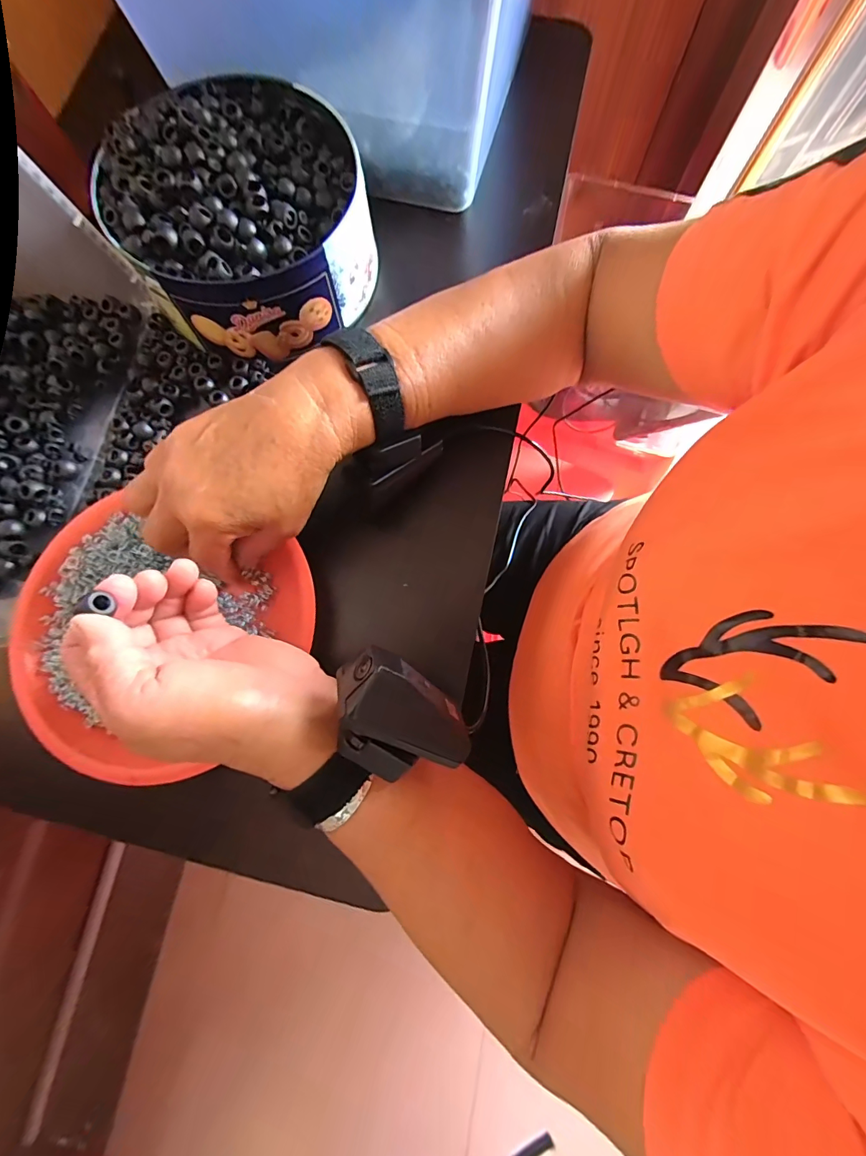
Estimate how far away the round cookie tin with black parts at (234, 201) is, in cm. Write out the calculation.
Opposite edges: (94, 219), (371, 219)
Actual size ≈ 21.2 cm
Size in the image = 371 - 94 = 277 px
Focal length ≈ 420 px
Depth = focal length · actual size / size in the image = 420 · 21.2 / 277 = 32.1 cm
